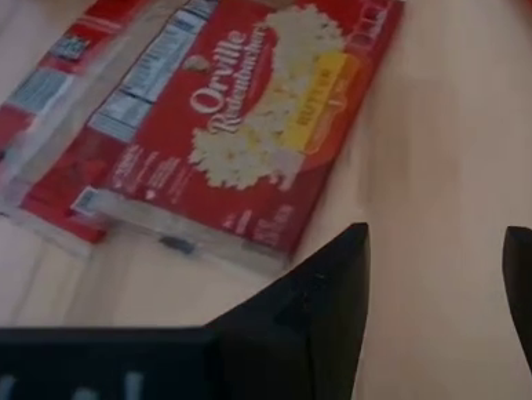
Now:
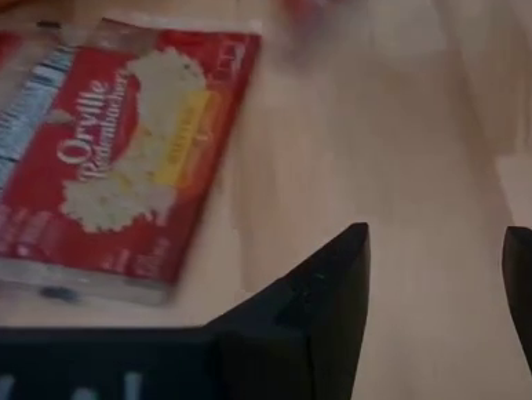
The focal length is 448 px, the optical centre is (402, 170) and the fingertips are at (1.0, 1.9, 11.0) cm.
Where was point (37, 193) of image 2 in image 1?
[168, 139]
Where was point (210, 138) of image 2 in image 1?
[343, 104]
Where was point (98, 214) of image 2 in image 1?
[224, 169]
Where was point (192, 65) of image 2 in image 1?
[331, 25]
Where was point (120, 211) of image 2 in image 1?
[246, 169]
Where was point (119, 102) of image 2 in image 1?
[255, 55]
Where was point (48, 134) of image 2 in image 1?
[184, 80]
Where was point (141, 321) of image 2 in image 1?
[251, 288]
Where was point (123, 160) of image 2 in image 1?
[253, 116]
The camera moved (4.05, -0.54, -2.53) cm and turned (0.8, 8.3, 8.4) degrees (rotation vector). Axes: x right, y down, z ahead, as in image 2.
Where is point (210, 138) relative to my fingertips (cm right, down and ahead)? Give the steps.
Same point in image 1: (343, 104)
Lens distortion: small
Without the rotation = (343, 104) rotated by (-0.8, -8.3, -8.4) degrees = (267, 123)
Shift in x = 267 - 210 = 57 px
Pixels from centre = 267 - 402 = -135 px
Depth = (focal length * move right - pixels from centre * move ahead) / shift = (448 * 4.05 - (-135) * (-2.53)) / 57 = (1814.4 - 341.55) / 57 = 1472.85 / 57 = 25.8 cm
Right of the camera = (x - centre x) * depth / focal length = (210 - 402) * 25.8 / 448 = -11.1 cm
Down from the camera = (y - centre y) * depth / focal length = (138 - 170) * 25.8 / 448 = -1.8 cm
From the fingertips = (right, down, depth) - fingertips = (-11.1, -1.8, 25.8) - (1.0, 1.9, 11.0) = (-12.1, -3.7, 14.8) cm
Between the fingers? no
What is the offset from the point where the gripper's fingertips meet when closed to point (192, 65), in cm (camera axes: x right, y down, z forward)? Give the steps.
Same point in image 1: (331, 25)
Lens distortion: small
Without the rotation = (331, 25) rotated by (-0.8, -8.3, -8.4) degrees = (242, 44)
Shift in x = 242 - 192 = 50 px
Pixels from centre = 242 - 402 = -160 px
Depth = (focal length * move right - pixels from centre * move ahead) / shift = (448 * 4.05 - (-160) * (-2.53)) / 50 = (1814.4 - 404.8) / 50 = 1409.6 / 50 = 28.2 cm
Right of the camera ~ -13.4 cm
Down from the camera ~ -6.6 cm
From the fingertips = (right, down, depth) - fingertips = (-13.4, -6.6, 28.2) - (1.0, 1.9, 11.0) = (-14.4, -8.5, 17.2) cm
Between the fingers? no
